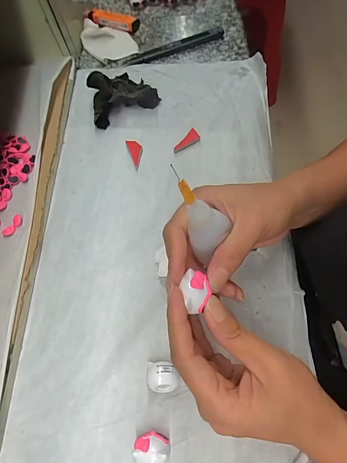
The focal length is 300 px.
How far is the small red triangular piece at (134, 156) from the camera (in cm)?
33.7
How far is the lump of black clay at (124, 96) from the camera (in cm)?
35.8
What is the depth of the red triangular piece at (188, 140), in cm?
33.7
